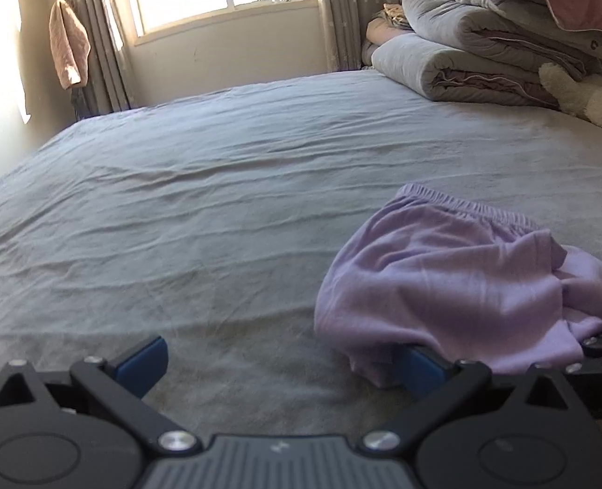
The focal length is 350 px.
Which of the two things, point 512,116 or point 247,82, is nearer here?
point 512,116

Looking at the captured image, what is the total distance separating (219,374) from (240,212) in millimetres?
197

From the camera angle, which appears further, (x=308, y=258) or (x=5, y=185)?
(x=5, y=185)

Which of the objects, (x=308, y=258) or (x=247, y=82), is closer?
(x=308, y=258)

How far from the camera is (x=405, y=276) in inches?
5.90

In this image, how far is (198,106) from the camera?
1.08 m

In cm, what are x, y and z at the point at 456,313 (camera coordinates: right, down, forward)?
(6.7, 2.9, 13.7)

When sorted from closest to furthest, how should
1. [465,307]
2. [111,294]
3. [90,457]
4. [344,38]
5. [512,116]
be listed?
[90,457]
[465,307]
[111,294]
[512,116]
[344,38]

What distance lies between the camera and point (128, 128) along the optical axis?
3.244 ft

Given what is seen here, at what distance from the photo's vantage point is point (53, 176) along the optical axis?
2.210 feet

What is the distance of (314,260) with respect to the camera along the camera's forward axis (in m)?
0.26

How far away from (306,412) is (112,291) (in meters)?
0.20

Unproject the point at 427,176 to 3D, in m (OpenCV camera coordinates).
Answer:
(0.143, -0.077, 0.370)

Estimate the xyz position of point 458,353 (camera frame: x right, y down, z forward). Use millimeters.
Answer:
(68, 45, 133)

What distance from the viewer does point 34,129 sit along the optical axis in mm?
1756

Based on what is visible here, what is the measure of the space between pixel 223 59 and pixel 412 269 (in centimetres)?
253.9

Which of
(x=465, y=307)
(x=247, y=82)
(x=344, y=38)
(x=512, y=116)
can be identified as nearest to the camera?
(x=465, y=307)

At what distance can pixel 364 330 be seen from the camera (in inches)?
5.55

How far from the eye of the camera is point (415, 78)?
2.429 ft

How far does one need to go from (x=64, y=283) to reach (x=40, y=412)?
27.6 cm

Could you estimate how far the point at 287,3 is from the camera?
2.06m

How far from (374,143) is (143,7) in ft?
8.52

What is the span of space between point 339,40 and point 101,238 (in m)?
2.26
